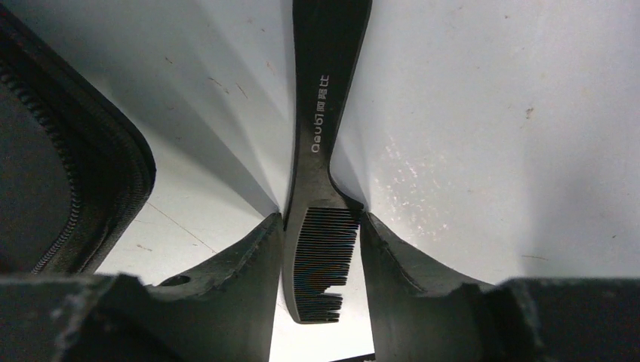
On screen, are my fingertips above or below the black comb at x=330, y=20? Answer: below
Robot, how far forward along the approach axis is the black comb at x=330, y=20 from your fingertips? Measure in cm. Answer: about 1.4 cm
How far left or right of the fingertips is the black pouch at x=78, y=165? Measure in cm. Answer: left: 5.5 cm
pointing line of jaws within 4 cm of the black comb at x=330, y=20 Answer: no
